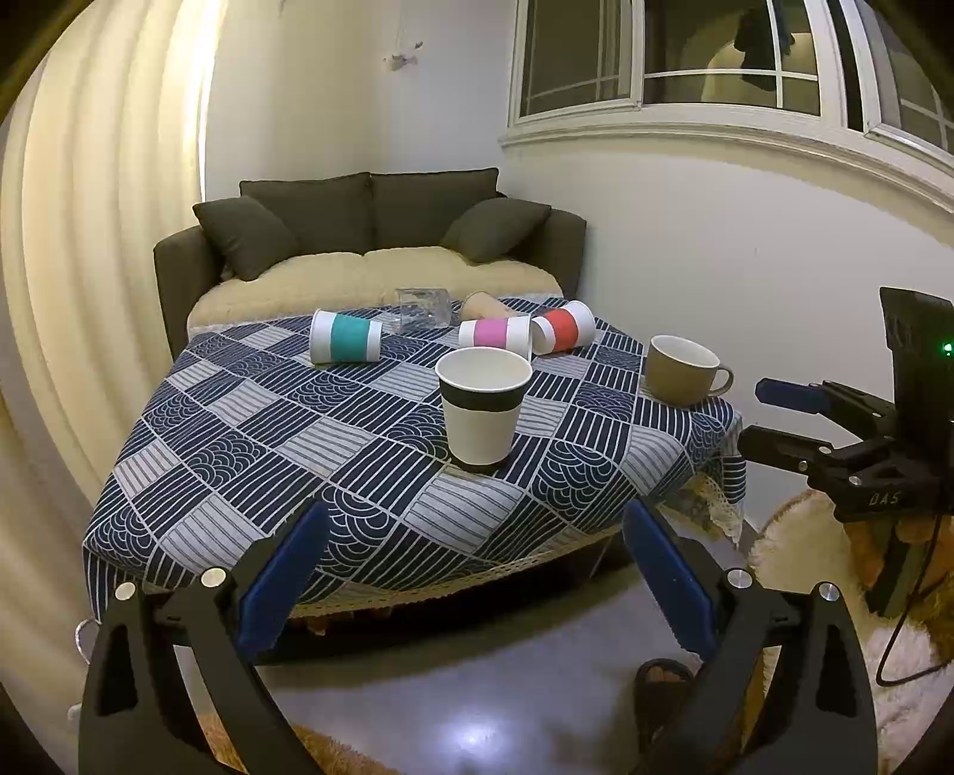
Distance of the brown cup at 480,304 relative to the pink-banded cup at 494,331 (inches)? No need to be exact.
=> 4 in
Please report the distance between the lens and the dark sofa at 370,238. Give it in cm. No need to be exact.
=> 132 cm
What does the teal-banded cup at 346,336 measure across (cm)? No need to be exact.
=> 6 cm
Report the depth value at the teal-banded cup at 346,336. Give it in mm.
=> 441 mm
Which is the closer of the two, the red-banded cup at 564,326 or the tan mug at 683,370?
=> the tan mug
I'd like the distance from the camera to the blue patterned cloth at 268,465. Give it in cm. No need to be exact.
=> 29 cm
